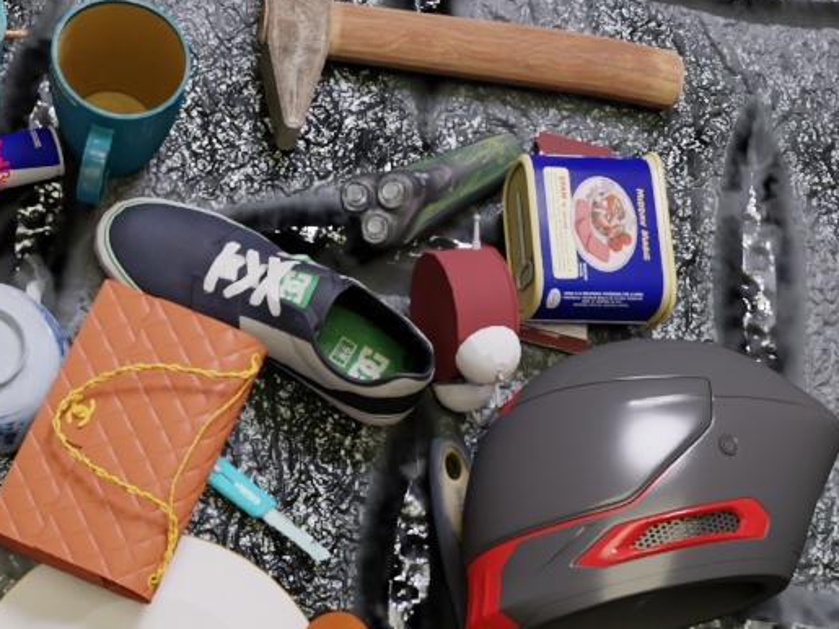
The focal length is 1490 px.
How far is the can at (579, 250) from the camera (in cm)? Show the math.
Edges: (503, 250), (673, 250)
Physical span across the view ≈ 11.2 cm
Apparent span = 673 − 503 = 170 px
Depth = focal length × physical span ÷ apparent span = 1490 × 11.2 ÷ 170 = 98.2 cm
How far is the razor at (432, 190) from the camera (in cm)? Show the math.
Edges: (342, 204), (524, 148)
Physical span across the view ≈ 12.6 cm
Apparent span = √((524 − 342)² + (204 − 148)²) = 190 px
Depth = focal length × physical span ÷ apparent span = 1490 × 12.6 ÷ 190 = 98.8 cm
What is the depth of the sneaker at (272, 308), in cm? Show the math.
Edges: (109, 207), (426, 389)
Physical span across the view ≈ 23.0 cm
Apparent span = √((426 − 109)² + (389 − 207)²) = 366 px
Depth = focal length × physical span ÷ apparent span = 1490 × 23.0 ÷ 366 = 93.6 cm
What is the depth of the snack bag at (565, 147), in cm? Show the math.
Edges: (574, 138), (546, 348)
Physical span across the view ≈ 14.5 cm
Apparent span = √((574 − 546)² + (348 − 138)²) = 212 px
Depth = focal length × physical span ÷ apparent span = 1490 × 14.5 ÷ 212 = 101.9 cm
